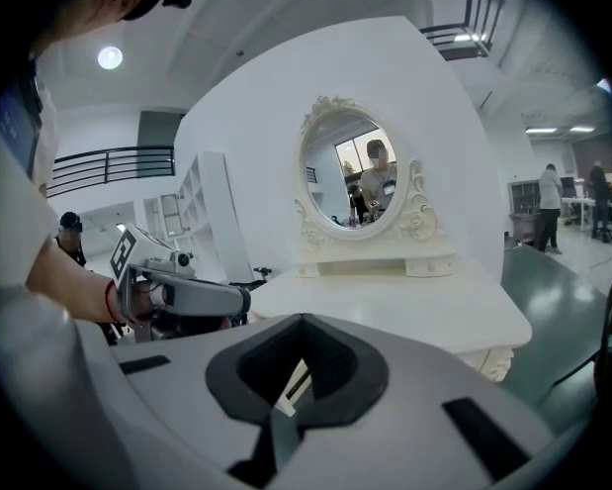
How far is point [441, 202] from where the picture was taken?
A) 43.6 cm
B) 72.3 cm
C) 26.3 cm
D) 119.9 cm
A
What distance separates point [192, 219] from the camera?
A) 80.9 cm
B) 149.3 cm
B
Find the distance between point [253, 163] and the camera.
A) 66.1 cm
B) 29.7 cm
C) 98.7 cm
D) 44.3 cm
C
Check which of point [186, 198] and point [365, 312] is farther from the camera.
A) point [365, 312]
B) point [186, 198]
B
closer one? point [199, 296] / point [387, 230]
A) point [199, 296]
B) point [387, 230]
A
